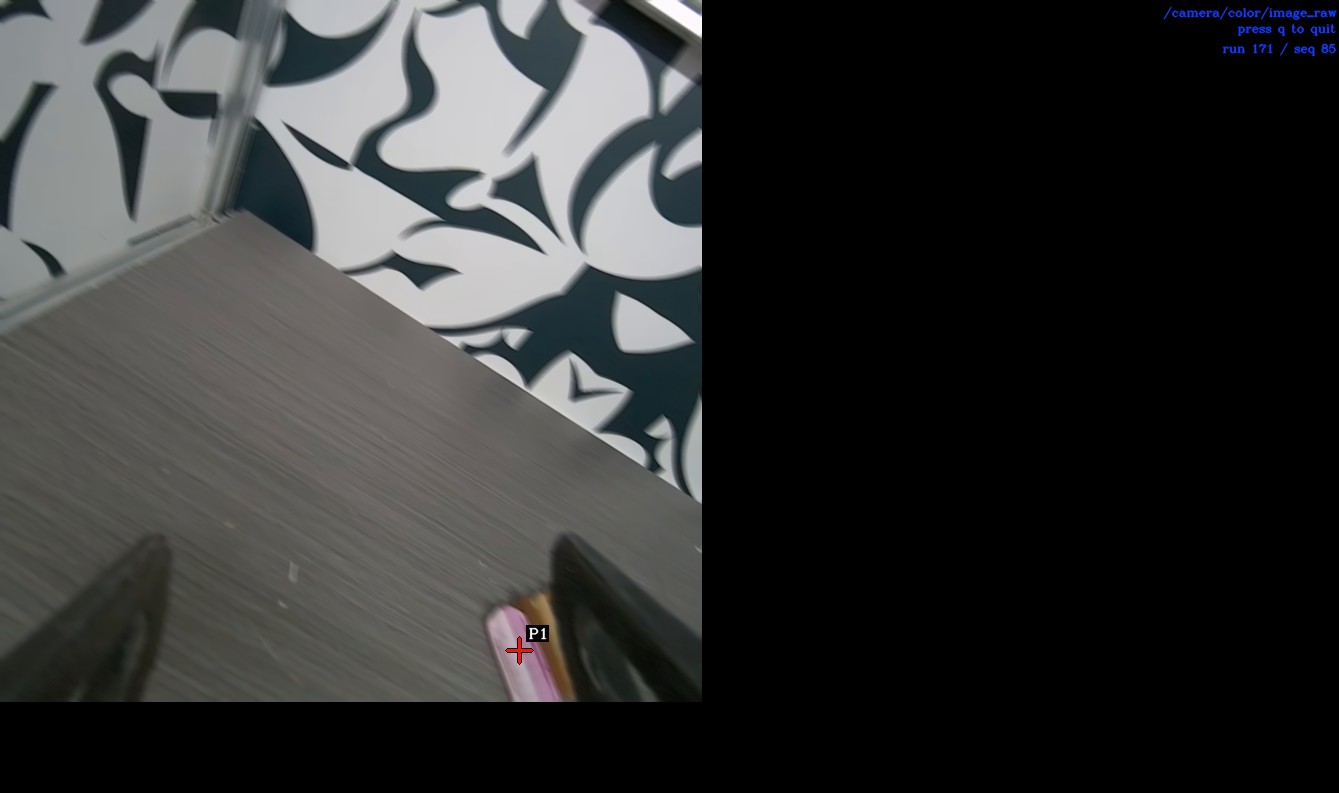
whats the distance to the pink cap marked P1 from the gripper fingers approx. 25.7 cm
